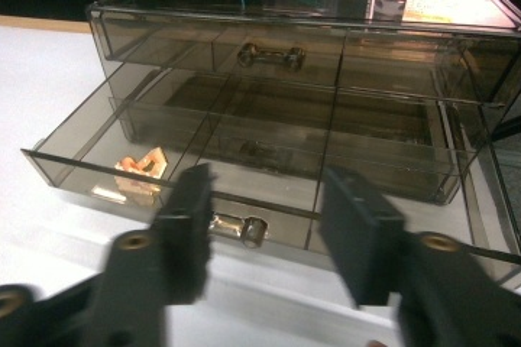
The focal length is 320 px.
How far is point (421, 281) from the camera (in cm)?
6.4
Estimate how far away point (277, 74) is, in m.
0.174
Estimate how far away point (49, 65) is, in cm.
37.5
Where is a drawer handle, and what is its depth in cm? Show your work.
Location: (290, 58)
Edges: (238, 54), (302, 60)
Span in pixels = sqrt((302 - 238)**2 + (60 - 54)**2) = 64 px
True span ~ 3.6 cm
Depth = focal length * true span / span in pixels = 320 * 3.6 / 64 = 18.0 cm
